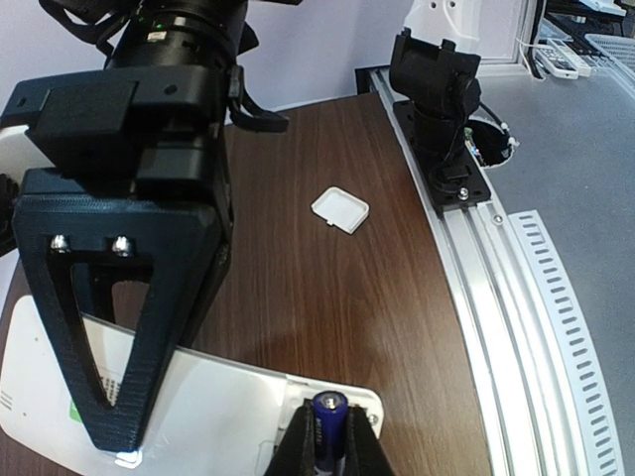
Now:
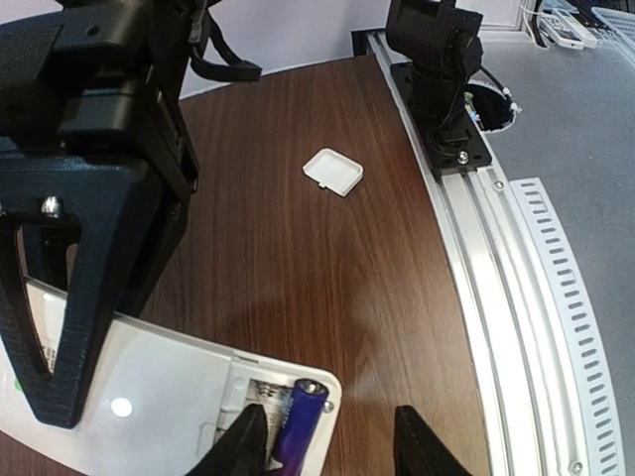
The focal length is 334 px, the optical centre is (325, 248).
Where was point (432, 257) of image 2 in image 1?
[435, 290]
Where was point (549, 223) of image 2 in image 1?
[546, 254]
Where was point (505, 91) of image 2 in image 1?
[503, 126]
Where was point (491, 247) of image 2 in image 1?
[491, 279]
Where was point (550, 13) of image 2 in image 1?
[545, 43]
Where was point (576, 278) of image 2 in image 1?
[574, 305]
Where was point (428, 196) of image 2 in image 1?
[430, 232]
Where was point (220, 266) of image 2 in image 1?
[233, 300]
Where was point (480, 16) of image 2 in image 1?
[478, 58]
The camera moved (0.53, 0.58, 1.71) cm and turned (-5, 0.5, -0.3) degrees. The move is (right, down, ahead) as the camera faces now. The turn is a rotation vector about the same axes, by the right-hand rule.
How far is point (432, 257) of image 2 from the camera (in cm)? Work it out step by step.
In image 1: (435, 290)
Lens distortion: small
Without the rotation = (435, 290) rotated by (5, -0.5, 0.3) degrees = (431, 261)
Parallax in y = 261 - 257 = 4 px, too small to triangulate
Depth: about 28.9 cm
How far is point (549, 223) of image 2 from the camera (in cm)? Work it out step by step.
In image 1: (546, 254)
Lens distortion: too large to triangulate
Depth: about 28.1 cm
